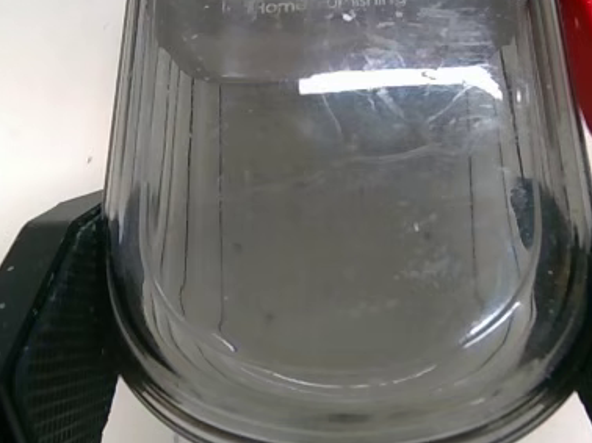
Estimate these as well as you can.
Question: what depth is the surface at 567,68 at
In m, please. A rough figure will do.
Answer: about 0.09 meters

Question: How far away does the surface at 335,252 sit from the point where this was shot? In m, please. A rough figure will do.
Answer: about 0.08 meters

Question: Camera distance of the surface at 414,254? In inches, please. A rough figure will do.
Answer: about 3 inches

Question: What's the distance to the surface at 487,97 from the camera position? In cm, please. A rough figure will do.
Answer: about 8 centimeters

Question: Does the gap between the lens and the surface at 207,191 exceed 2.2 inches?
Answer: yes

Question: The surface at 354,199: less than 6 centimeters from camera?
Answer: no

